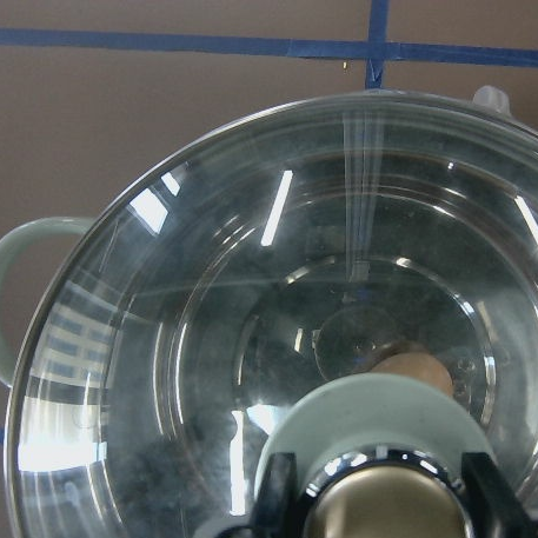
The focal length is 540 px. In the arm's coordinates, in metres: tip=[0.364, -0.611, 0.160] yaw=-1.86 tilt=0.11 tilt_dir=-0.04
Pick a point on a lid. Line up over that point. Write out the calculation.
Lid: pixel (325, 236)
Spot straight below the gripper: (378, 483)
Gap right in the picture ≈ -0.019 m
Gap up in the picture ≈ 0.083 m
Picture right, in the arm's axes = (cos(yaw), sin(yaw)) = (cos(-1.86), sin(-1.86)) = (-0.285, -0.958)
Picture up, in the arm's axes = (-sin(yaw), cos(yaw)) = (0.958, -0.285)
Move = gap right × picture right + gap up × picture up = -0.019 × (-0.285, -0.958) + 0.083 × (0.958, -0.285) = (0.085, -0.005) m
Target = tip + move = (0.364, -0.611) + (0.085, -0.005) = (0.449, -0.616) m
Distance to move = √(0.085² + (-0.005)²) = 0.085 m
Already lined up (within 0.02 m)? 0.085 ≥ 0.02, so no
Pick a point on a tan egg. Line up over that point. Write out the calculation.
Tan egg: pixel (419, 365)
Spot straight below the gripper: (378, 483)
Gap right in the picture ≈ 0.027 m
Gap up in the picture ≈ 0.017 m
Picture right, in the arm's axes = (cos(yaw), sin(yaw)) = (cos(-1.86), sin(-1.86)) = (-0.285, -0.958)
Picture up, in the arm's axes = (-sin(yaw), cos(yaw)) = (0.958, -0.285)
Move = gap right × picture right + gap up × picture up = 0.027 × (-0.285, -0.958) + 0.017 × (0.958, -0.285) = (0.009, -0.031) m
Target = tip + move = (0.364, -0.611) + (0.009, -0.031) = (0.373, -0.642) m
Distance to move = √(0.009² + (-0.031)²) = 0.032 m
Already lined up (within 0.02 m)? 0.032 ≥ 0.02, so no
